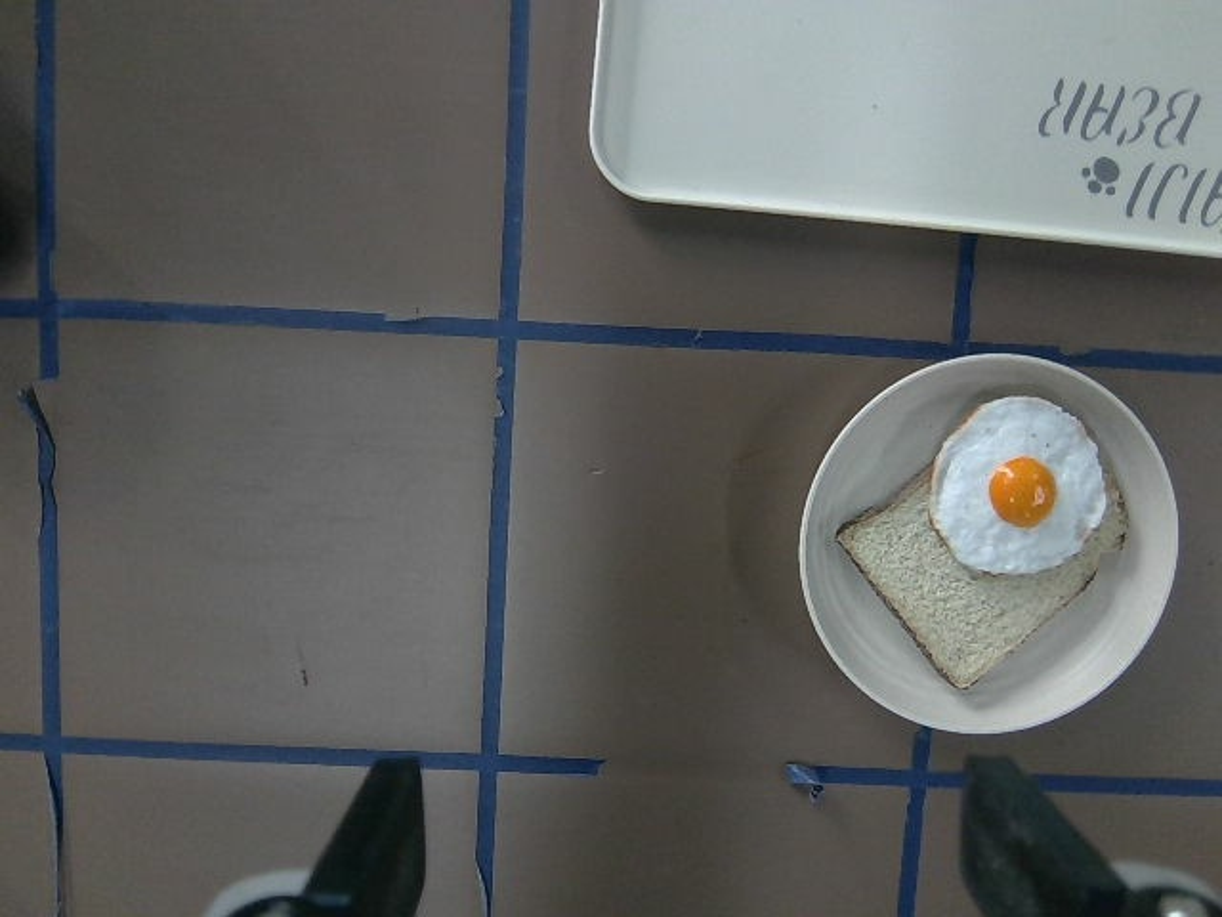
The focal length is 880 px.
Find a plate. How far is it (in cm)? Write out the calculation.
Position in the image: (1089, 644)
Opposite edges: (989, 354), (989, 732)
Span in pixels = 732 − 354 = 378 px
True span ≈ 20.2 cm
Distance from the camera = focal length × true span / span in pixels = 880 × 20.2 / 378 = 47.0 cm
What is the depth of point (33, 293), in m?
0.47
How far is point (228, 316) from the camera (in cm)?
46.9
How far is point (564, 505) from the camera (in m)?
0.48
